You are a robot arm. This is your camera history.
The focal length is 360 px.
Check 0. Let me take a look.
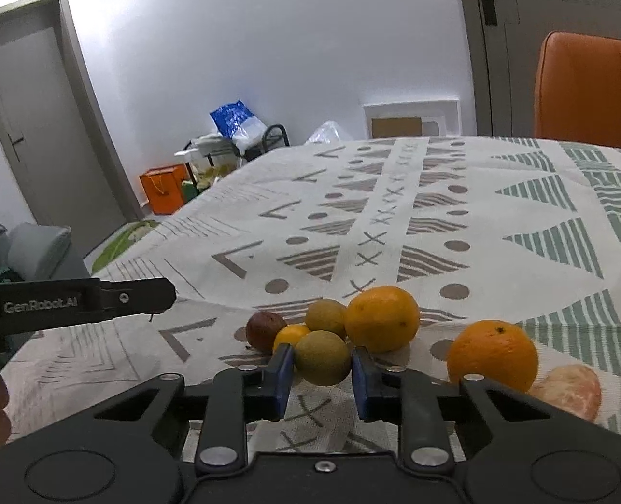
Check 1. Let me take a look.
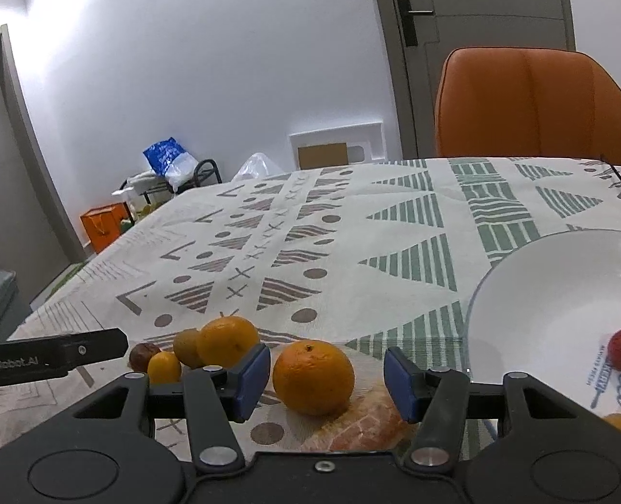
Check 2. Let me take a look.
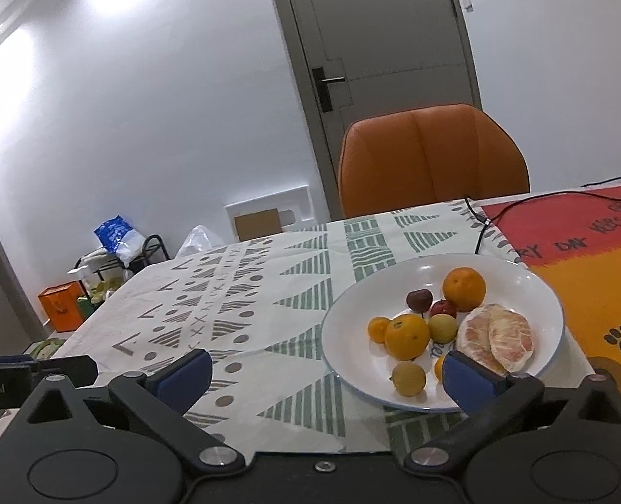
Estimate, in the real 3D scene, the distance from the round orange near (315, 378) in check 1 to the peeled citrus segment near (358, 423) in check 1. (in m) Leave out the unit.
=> 0.03
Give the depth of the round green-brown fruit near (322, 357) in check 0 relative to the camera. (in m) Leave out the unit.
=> 0.12
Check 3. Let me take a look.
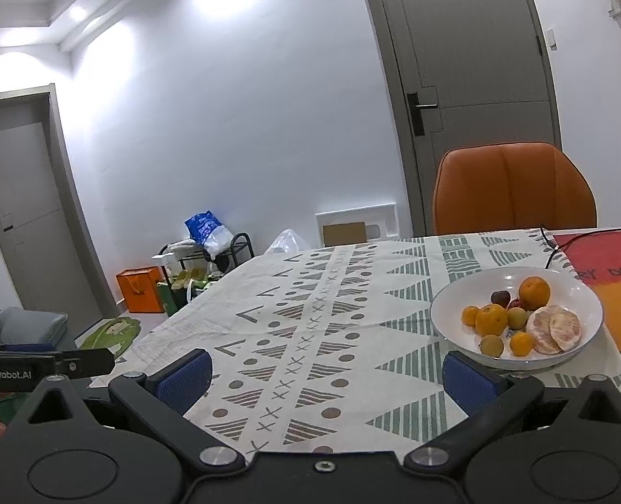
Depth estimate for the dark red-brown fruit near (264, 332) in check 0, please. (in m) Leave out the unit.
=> 0.20
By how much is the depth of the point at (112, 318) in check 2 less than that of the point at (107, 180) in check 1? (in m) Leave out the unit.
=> 1.69
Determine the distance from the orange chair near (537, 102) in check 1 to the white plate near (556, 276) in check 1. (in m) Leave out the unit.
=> 0.60
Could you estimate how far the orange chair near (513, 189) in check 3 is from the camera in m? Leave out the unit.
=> 0.88
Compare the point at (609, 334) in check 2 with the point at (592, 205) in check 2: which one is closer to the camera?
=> point at (609, 334) in check 2
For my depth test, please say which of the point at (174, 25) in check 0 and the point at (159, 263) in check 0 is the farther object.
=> point at (174, 25) in check 0
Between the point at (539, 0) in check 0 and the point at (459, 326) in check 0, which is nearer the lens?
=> point at (459, 326) in check 0
